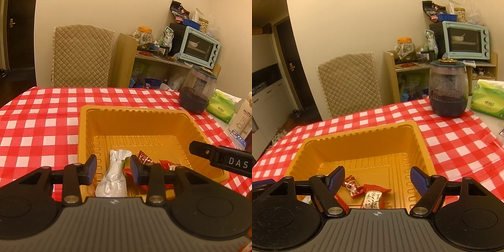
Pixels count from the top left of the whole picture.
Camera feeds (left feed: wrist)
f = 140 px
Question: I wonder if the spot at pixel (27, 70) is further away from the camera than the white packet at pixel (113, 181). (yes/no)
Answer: yes

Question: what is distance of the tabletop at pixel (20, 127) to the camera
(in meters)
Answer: 0.280m

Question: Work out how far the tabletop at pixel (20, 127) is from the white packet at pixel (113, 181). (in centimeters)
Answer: 25.3cm

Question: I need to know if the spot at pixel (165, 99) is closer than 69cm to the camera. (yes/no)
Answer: yes

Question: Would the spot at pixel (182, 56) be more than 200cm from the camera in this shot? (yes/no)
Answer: no

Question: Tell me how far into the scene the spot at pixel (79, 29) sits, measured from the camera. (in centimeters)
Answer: 77.1cm

